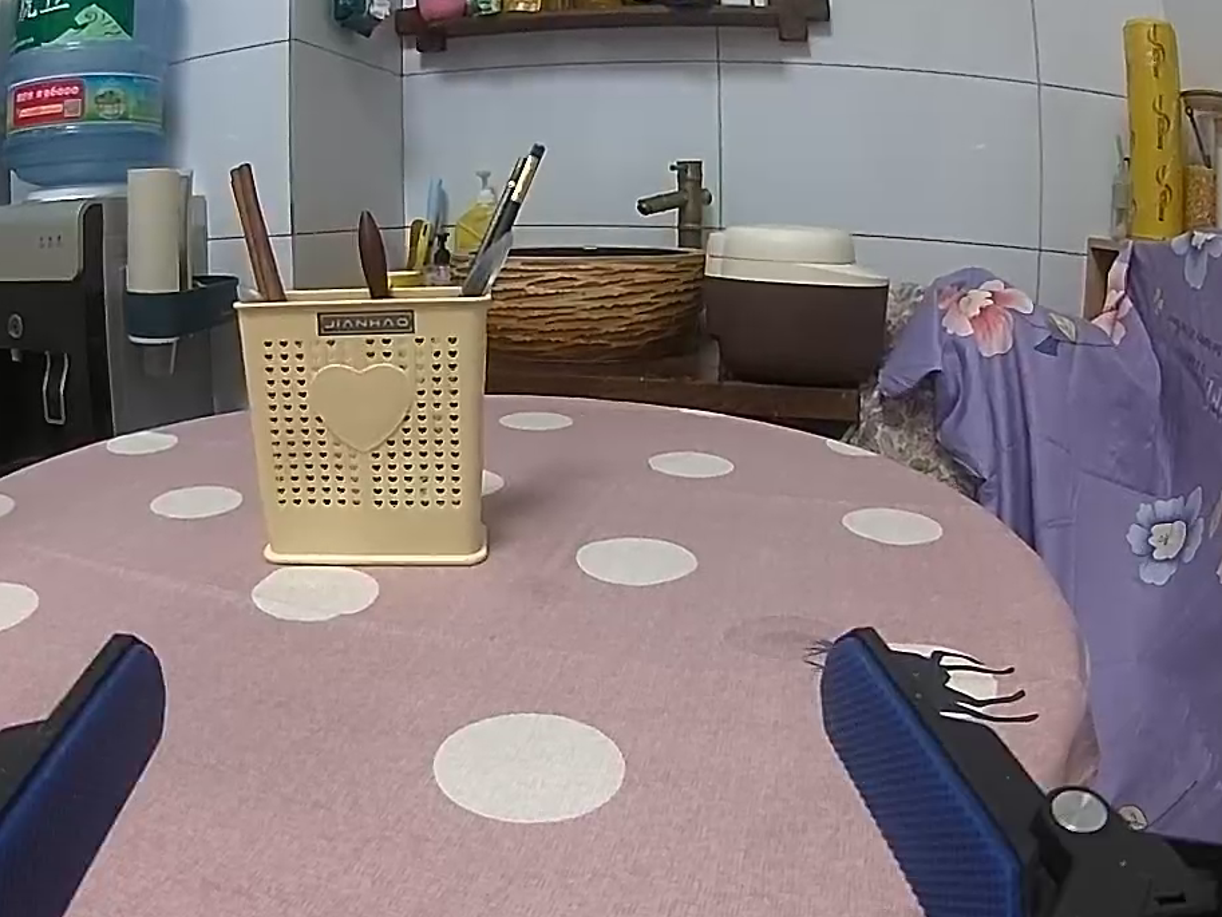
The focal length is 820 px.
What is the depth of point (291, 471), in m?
0.46
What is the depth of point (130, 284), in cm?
103.2
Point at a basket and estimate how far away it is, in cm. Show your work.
Pixel: (367, 394)
Edges: (252, 426), (481, 426)
Size in pixels = 481 − 252 = 229 px
Actual size ≈ 13.1 cm
Distance from the camera = focal length × actual size ÷ size in pixels = 820 × 13.1 ÷ 229 = 46.9 cm
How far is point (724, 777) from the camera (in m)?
0.28
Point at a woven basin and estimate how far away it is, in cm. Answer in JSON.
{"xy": [568, 304], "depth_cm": 105.6}
